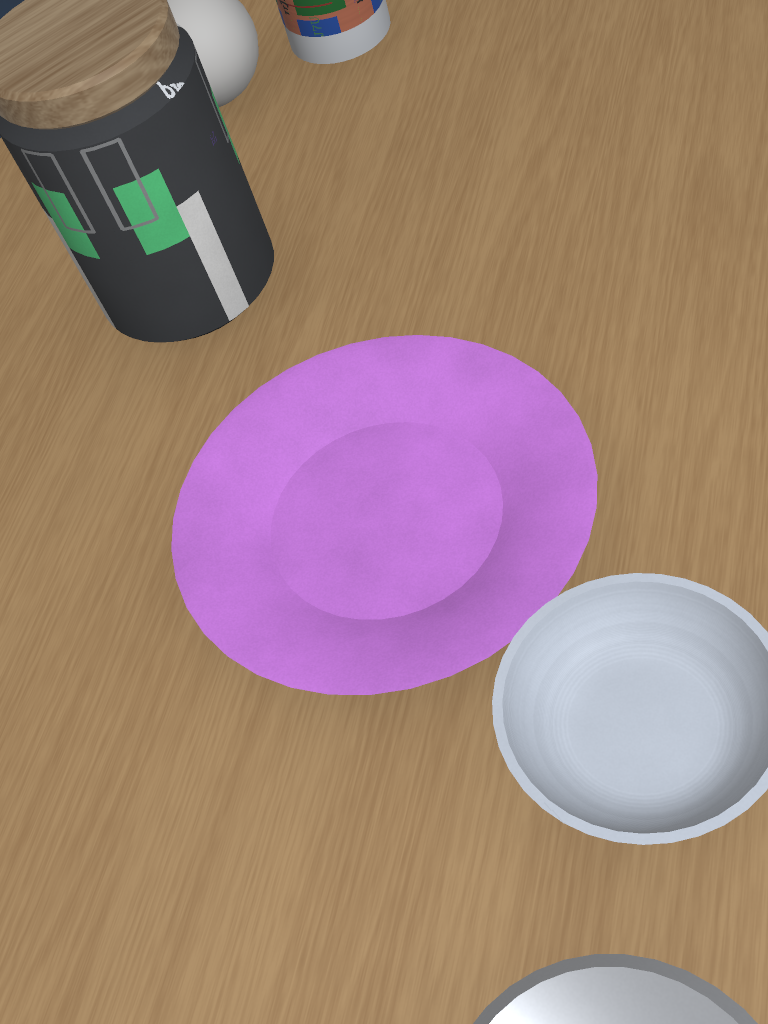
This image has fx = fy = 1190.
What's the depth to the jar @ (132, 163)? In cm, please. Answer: Depth: 41.5 centimetres.
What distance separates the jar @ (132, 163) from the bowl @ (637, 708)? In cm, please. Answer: About 24.9 centimetres apart.
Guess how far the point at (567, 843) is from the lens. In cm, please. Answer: 33.9 centimetres from the camera.
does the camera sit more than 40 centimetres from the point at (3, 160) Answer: Yes
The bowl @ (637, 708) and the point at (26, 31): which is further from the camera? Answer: The point at (26, 31), it's more distant.
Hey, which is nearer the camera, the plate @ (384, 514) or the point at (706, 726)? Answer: The point at (706, 726) is closest.
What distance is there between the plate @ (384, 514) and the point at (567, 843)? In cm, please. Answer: Somewhere around 13.0 centimetres.
